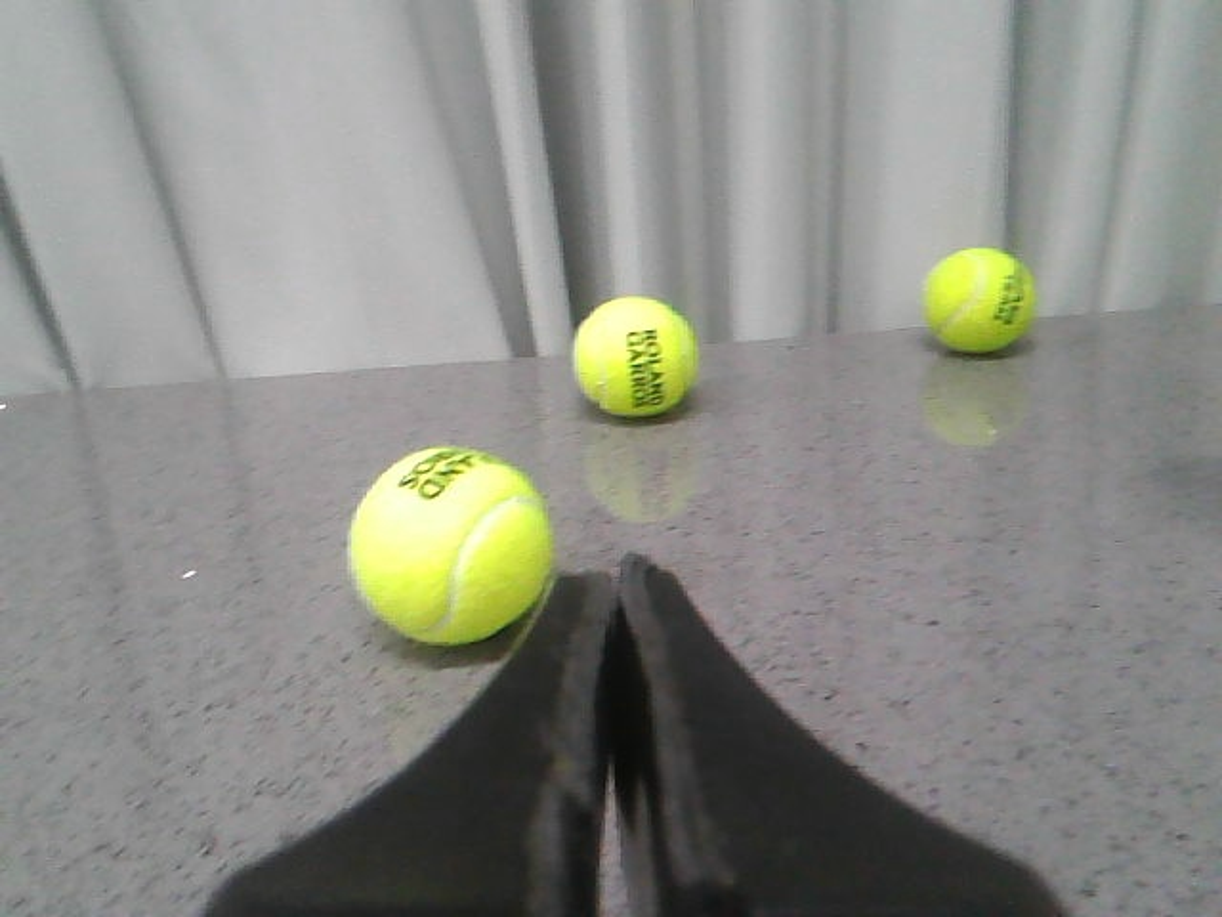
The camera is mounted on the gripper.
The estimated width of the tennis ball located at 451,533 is 6.7 centimeters.
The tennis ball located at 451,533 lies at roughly 29.7 centimeters from the camera.
